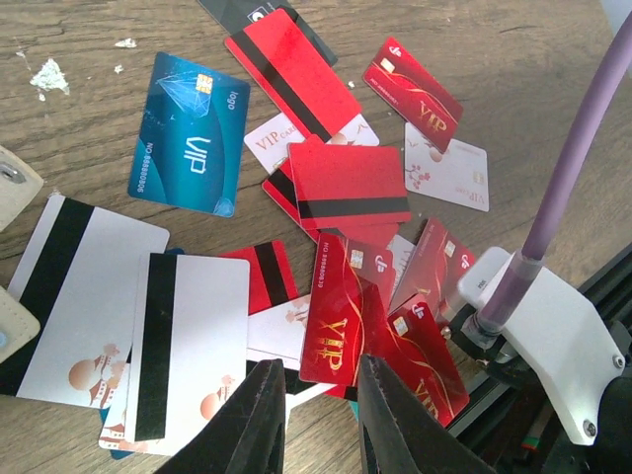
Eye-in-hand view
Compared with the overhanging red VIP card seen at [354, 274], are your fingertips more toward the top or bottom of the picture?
Bottom.
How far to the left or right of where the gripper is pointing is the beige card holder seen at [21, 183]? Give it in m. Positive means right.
-0.117
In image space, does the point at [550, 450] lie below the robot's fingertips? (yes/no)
Yes.
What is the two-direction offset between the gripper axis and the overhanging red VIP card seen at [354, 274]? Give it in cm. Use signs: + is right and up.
2.0, -4.7
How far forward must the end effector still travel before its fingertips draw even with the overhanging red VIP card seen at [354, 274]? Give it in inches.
5.3
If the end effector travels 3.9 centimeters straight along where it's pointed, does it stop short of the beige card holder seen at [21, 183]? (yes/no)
Yes.
